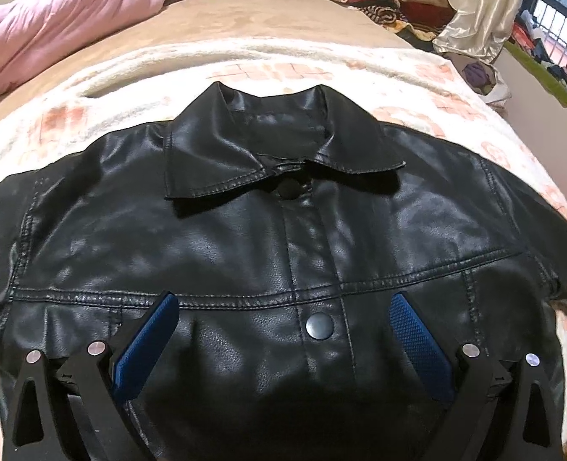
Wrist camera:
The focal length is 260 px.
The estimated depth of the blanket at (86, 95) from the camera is 10 in.
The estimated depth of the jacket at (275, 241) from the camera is 7 in.
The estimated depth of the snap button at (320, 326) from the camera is 5 in.
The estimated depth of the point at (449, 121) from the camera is 12 in.
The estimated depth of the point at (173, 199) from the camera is 7 in.
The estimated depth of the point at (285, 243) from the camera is 7 in.
